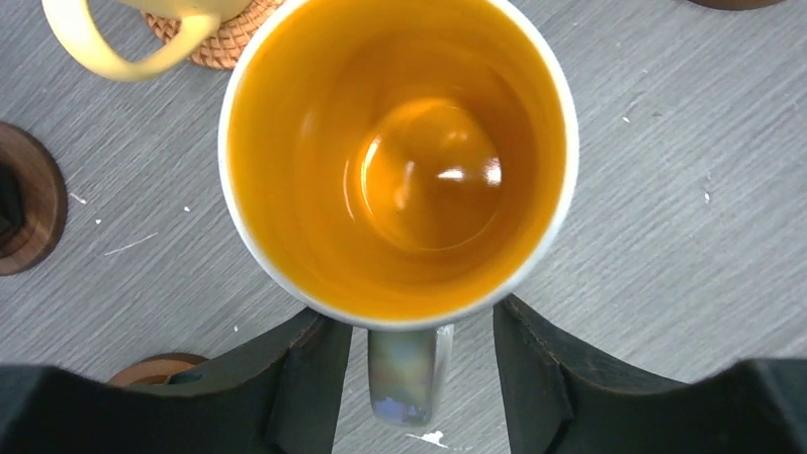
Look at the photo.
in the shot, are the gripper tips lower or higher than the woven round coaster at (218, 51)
lower
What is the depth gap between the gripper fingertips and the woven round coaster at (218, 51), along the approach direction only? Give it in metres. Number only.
0.145
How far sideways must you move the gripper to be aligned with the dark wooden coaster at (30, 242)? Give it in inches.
8.9 left
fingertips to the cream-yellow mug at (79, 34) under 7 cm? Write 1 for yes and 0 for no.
0
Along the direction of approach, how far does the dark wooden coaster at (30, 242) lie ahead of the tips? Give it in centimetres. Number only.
7.9
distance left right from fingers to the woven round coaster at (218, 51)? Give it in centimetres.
10.9 left
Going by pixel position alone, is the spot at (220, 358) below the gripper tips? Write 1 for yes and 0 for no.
1
